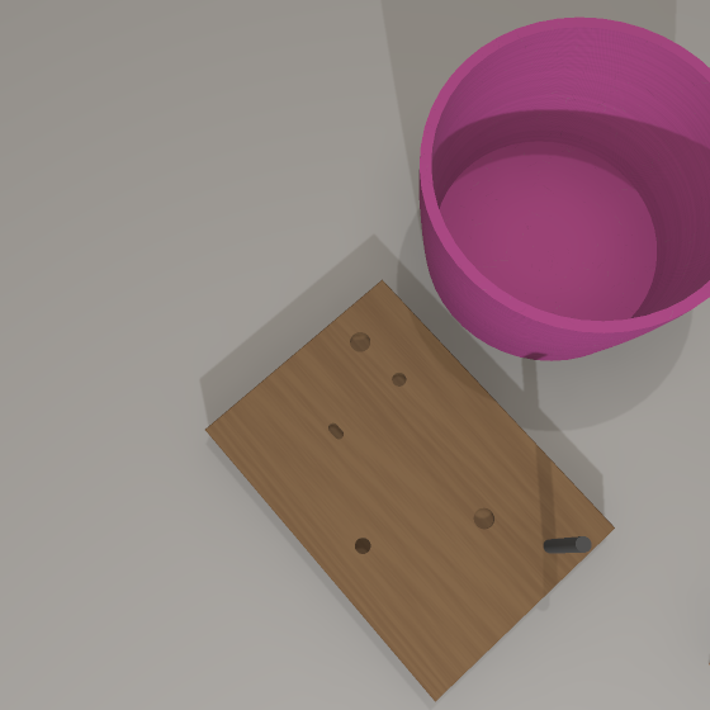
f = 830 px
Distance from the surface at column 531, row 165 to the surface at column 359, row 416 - 157 millimetres
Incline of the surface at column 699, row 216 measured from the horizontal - 84°
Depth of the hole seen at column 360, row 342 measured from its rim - 4 millimetres
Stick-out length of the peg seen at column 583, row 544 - 54 millimetres
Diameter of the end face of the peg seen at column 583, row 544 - 6 millimetres
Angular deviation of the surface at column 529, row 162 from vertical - 90°
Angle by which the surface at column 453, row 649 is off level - 0°
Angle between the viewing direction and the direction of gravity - 14°
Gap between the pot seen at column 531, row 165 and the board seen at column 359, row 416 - 15 millimetres
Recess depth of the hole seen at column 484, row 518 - 3 millimetres
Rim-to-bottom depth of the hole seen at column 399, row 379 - 4 millimetres
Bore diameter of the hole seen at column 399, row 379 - 7 millimetres
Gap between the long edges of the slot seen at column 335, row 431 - 4 millimetres
